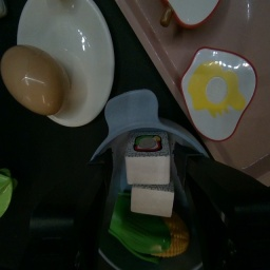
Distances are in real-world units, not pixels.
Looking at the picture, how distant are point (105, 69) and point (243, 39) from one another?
5.13 inches

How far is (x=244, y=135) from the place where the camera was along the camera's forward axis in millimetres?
171

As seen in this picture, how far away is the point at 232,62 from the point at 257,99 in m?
0.051

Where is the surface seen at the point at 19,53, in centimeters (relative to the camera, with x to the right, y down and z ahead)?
(-10.5, -5.6, 14.9)

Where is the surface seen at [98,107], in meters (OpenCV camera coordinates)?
(-0.039, -0.023, 0.180)

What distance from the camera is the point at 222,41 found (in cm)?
15.1

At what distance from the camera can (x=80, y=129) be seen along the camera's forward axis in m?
0.202

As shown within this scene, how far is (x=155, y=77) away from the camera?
0.567 ft

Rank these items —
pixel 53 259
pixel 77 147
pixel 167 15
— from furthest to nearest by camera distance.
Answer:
pixel 77 147 → pixel 167 15 → pixel 53 259

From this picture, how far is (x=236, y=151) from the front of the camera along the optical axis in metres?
0.176

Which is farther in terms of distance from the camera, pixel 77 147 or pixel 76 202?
pixel 77 147

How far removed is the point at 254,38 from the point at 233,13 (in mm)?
26

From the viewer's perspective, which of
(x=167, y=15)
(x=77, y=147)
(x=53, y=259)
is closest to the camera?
(x=53, y=259)

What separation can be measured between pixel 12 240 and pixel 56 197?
29.4 cm

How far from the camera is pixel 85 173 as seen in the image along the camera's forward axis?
10.1 cm

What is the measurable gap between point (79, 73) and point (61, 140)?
0.239 feet

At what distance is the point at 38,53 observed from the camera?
15.6 centimetres

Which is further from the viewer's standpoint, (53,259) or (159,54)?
(159,54)

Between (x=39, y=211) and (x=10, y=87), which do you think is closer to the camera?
(x=39, y=211)

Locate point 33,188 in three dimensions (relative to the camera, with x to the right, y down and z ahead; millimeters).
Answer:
(-149, 58, 241)

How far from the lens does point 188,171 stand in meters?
0.117

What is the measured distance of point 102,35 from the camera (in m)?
0.160

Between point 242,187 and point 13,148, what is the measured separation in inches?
10.50
